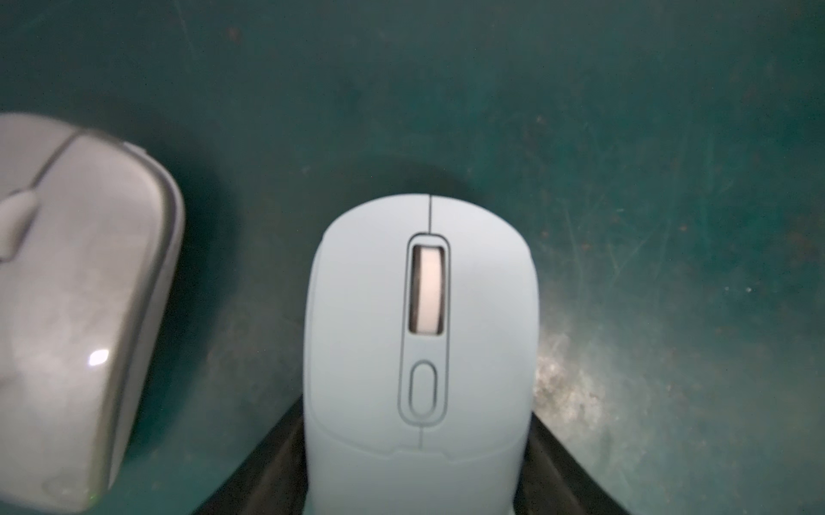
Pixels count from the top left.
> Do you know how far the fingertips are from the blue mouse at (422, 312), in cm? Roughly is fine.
5
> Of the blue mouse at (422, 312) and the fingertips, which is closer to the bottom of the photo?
the fingertips
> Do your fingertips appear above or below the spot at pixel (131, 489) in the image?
above
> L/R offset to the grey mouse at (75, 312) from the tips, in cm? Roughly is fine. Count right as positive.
-8
